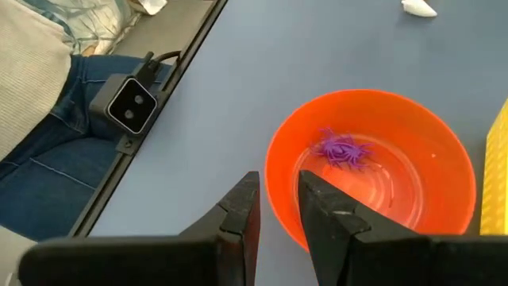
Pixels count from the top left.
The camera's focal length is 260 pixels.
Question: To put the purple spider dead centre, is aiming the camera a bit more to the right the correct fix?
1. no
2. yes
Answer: 2

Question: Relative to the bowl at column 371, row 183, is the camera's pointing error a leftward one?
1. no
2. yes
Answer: 2

